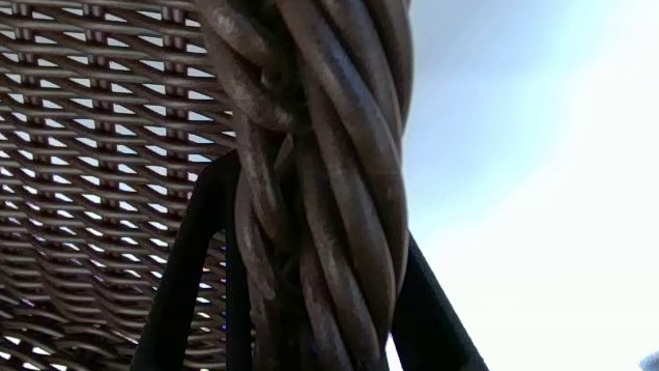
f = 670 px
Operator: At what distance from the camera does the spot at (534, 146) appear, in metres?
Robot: 0.297 m
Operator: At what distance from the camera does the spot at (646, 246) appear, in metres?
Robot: 0.311 m
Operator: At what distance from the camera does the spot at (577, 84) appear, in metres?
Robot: 0.285 m
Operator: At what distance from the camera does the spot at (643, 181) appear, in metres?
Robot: 0.299 m
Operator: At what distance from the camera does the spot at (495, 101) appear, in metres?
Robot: 0.290 m
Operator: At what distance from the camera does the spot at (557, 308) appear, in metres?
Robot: 0.328 m
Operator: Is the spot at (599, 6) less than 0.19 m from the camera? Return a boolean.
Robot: False
